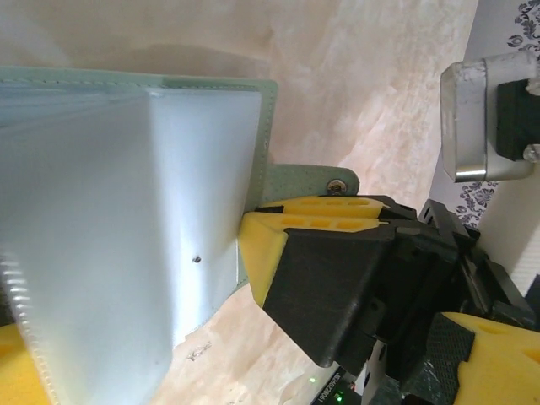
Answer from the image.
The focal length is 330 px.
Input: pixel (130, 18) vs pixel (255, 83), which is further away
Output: pixel (255, 83)
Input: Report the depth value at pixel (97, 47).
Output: approximately 9.1 cm
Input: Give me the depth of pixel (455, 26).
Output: approximately 34.1 cm
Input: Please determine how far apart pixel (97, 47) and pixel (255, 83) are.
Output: approximately 6.4 cm
